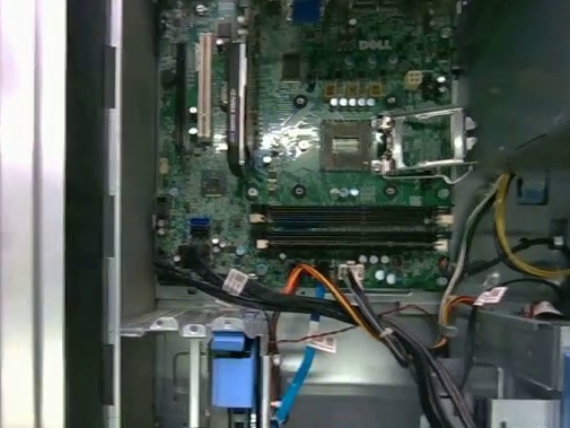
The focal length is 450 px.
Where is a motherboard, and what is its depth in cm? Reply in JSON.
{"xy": [300, 155], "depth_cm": 37.3}
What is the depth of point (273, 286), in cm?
37.5
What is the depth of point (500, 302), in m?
0.309
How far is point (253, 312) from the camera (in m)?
0.346
